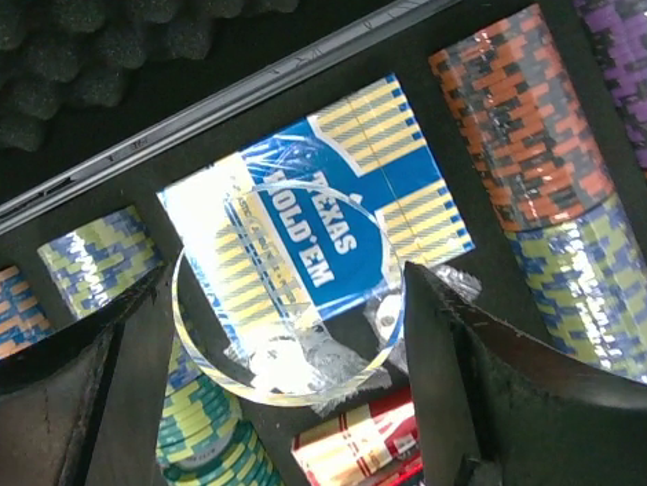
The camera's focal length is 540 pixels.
the surface at (329,249) / the surface at (382,95) distance (millimeters) ... 54
the surface at (329,249) camera range (millimeters) ... 186
the surface at (382,95) camera range (millimeters) ... 176
greater camera distance (the surface at (398,196), the surface at (432,362)) ... surface at (398,196)
camera-to-surface at (355,92) distance (millimeters) ... 176
the surface at (58,102) range from camera (millimeters) ... 158
distance the surface at (58,102) to the surface at (117,203) (millimeters) ... 43
the surface at (117,203) depth estimate (millimeters) ... 190
